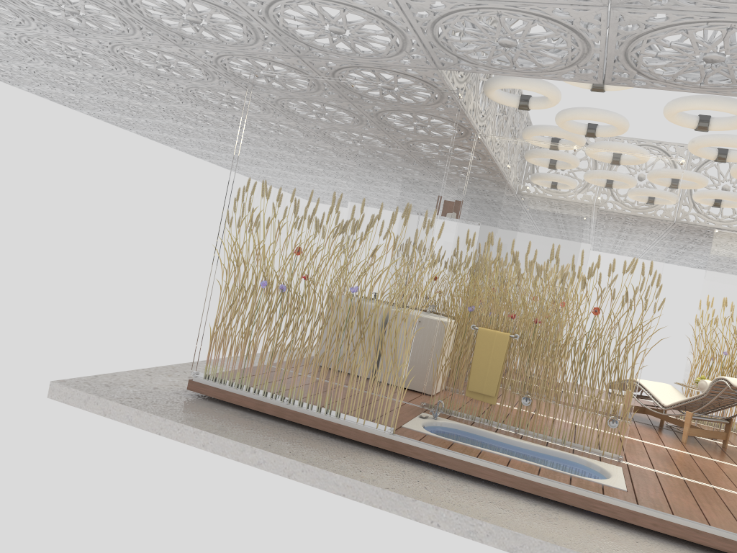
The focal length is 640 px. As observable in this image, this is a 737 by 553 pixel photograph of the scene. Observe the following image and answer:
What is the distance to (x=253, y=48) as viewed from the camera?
5.37m

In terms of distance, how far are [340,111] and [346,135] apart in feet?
0.66

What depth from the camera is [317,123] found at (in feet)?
16.7

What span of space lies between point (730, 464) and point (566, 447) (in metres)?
2.02

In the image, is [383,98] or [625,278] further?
[625,278]

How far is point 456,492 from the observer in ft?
14.1

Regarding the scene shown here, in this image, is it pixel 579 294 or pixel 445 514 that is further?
pixel 579 294

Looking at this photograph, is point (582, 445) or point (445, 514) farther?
point (582, 445)

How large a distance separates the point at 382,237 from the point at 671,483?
2.98 metres

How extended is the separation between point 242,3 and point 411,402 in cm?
375

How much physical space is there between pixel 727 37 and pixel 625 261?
7.70ft

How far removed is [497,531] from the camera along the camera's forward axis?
382 cm

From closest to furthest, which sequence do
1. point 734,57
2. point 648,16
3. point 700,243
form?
point 648,16, point 734,57, point 700,243

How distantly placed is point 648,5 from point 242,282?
3.47 metres

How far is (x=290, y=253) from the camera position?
5.10 meters

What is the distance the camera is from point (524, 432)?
223 inches

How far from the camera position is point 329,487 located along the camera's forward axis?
165 inches

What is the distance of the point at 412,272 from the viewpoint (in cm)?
477

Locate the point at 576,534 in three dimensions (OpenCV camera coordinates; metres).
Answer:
(1.29, 1.60, 3.95)

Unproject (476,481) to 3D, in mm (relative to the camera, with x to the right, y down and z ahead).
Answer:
(778, 1480, 4612)

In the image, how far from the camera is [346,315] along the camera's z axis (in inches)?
194

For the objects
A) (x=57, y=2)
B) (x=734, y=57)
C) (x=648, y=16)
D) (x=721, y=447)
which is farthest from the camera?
(x=721, y=447)

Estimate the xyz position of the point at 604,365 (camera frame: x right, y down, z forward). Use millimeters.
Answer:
(2026, 762, 5470)
